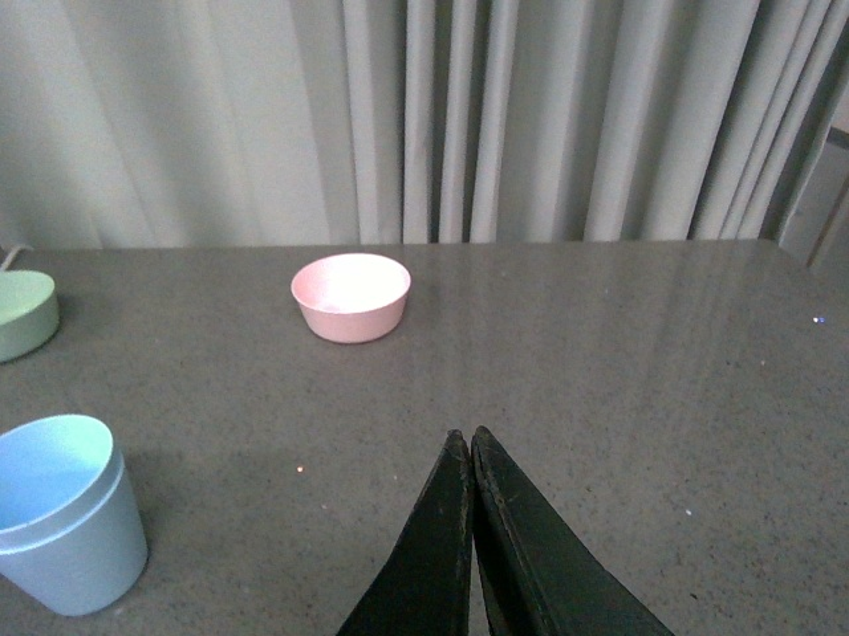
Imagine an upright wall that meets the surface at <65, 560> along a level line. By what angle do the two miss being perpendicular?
About 85°.
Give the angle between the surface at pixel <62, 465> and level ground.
About 72°.
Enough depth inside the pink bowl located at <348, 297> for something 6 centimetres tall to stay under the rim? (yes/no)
No.
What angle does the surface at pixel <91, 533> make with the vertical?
About 4°.
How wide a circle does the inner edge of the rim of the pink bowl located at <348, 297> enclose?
About 11 centimetres.
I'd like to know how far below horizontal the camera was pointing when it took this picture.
About 33°.
